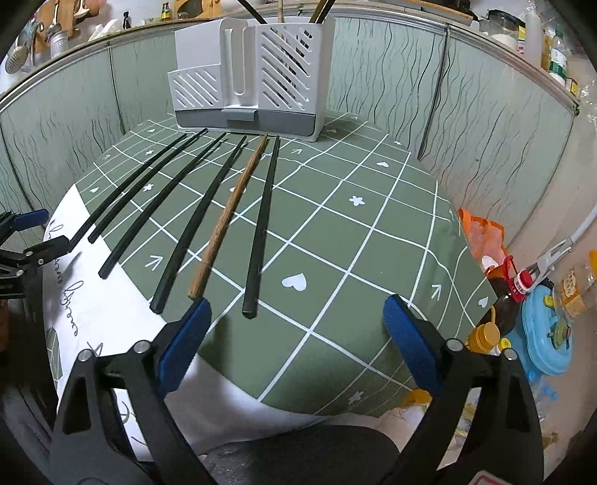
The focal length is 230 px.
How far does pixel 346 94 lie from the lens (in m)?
0.589

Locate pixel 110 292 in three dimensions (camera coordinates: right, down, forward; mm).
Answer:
(-138, 40, 126)

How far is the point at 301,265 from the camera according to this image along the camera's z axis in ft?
0.503

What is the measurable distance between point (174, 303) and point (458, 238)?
0.790 ft

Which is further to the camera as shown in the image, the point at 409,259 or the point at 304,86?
the point at 304,86

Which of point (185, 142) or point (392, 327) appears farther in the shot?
point (185, 142)

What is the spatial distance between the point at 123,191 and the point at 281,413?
268 mm

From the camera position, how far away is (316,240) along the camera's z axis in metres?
0.169

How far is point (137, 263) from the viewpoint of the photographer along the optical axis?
146mm

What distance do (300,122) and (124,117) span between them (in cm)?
74.5

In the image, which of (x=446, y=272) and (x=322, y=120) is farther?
(x=322, y=120)

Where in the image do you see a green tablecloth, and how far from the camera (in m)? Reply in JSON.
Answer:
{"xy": [373, 238], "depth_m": 0.171}

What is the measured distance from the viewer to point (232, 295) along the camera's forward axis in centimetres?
13.5

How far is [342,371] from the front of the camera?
0.113m

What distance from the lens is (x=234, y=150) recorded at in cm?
25.0

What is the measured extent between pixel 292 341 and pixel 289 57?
11.26 inches

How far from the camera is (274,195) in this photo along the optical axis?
7.97 inches

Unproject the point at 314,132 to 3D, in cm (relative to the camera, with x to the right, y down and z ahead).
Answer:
(2.4, -13.9, 27.8)

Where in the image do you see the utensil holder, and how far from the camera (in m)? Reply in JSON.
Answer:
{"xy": [253, 78], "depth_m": 0.240}
